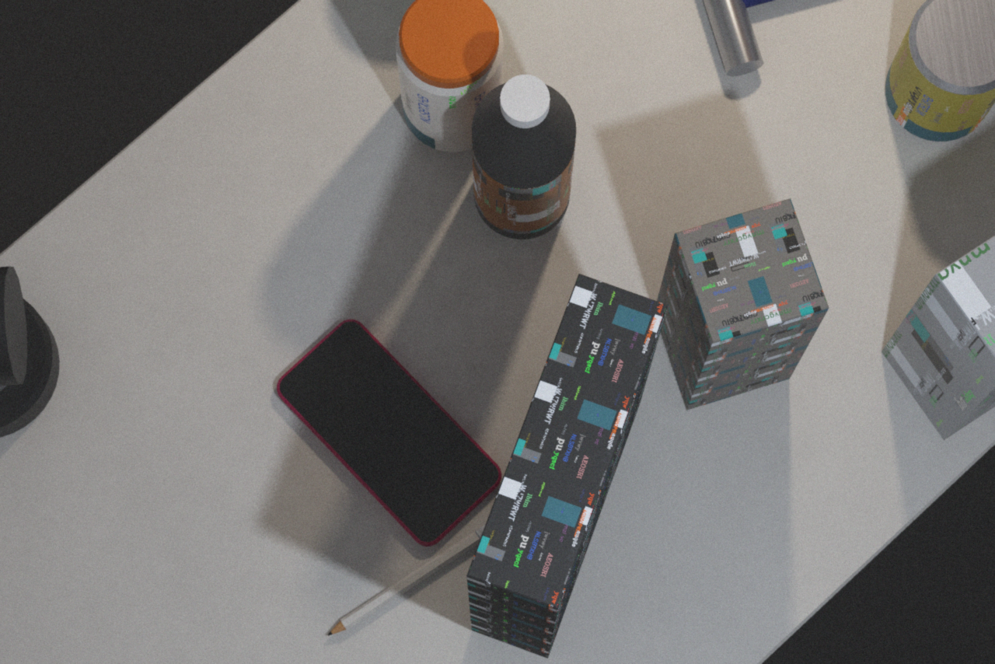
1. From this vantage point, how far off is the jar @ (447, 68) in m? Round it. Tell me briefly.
About 1.6m from the camera.
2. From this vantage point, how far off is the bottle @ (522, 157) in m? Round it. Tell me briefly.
About 1.5m from the camera.
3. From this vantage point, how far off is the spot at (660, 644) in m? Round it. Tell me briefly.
About 1.6m from the camera.
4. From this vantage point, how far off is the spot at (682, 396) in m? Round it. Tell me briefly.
About 1.7m from the camera.
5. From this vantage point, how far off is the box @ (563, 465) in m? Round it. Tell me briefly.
About 1.4m from the camera.
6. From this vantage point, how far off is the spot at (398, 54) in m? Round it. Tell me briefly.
About 1.6m from the camera.
